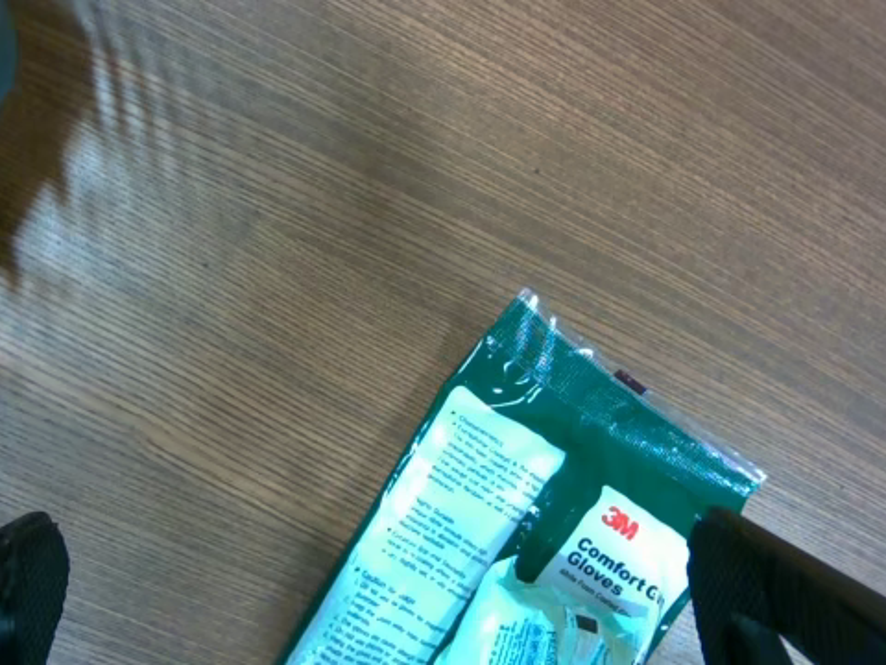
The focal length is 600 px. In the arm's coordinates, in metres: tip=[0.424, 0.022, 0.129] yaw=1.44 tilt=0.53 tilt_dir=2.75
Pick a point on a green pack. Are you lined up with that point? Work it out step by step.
Green pack: pixel (554, 479)
Where the gripper would land: (321, 440)
Error right in the image ≈ 0.091 m
Error up in the image ≈ -0.014 m
Image right, in the arm's axes = (cos(yaw), sin(yaw)) = (cos(1.44), sin(1.44)) = (0.130, 0.991)
Image up, in the arm's axes = (-sin(yaw), cos(yaw)) = (-0.991, 0.130)
Move = error right × image right + error up × image up = 0.091 × (0.130, 0.991) + (-0.014) × (-0.991, 0.130) = (0.026, 0.088) m
New position = tip + move = (0.424, 0.022) + (0.026, 0.088) = (0.450, 0.110) m
Length of the move = √(0.026² + 0.088²) = 0.092 m
Lined up (within 0.02 m)? 0.092 ≥ 0.02, so no
